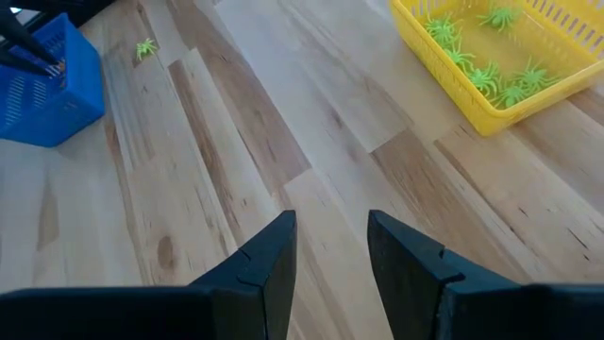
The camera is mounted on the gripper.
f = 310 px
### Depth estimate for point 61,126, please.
around 36 cm

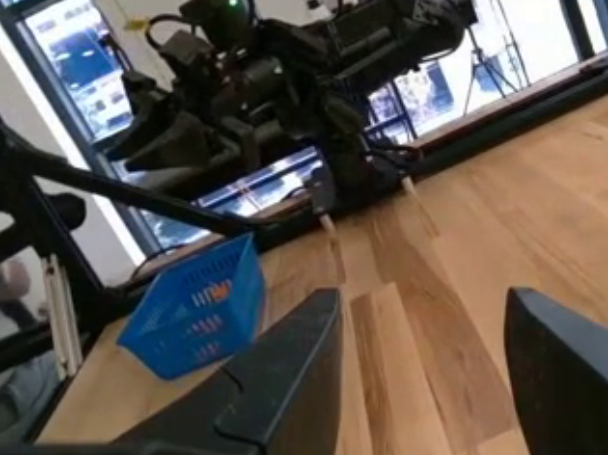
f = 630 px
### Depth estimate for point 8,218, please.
around 81 cm

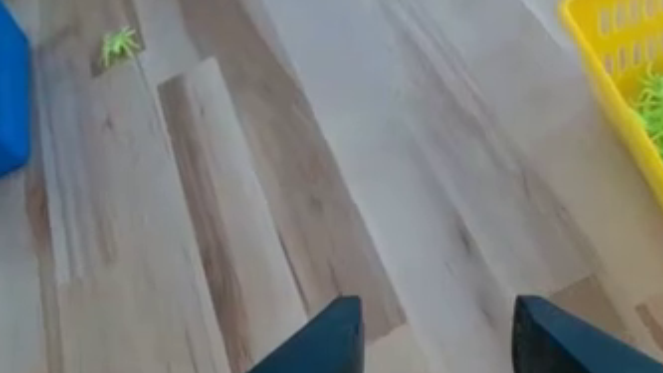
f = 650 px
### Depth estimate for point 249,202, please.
around 36 cm

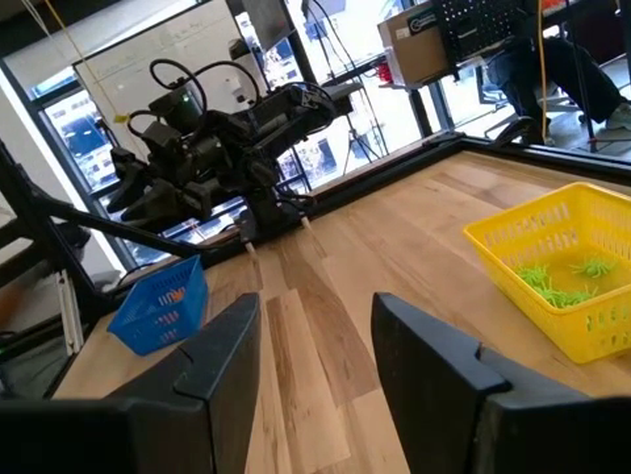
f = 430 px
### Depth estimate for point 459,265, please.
around 46 cm

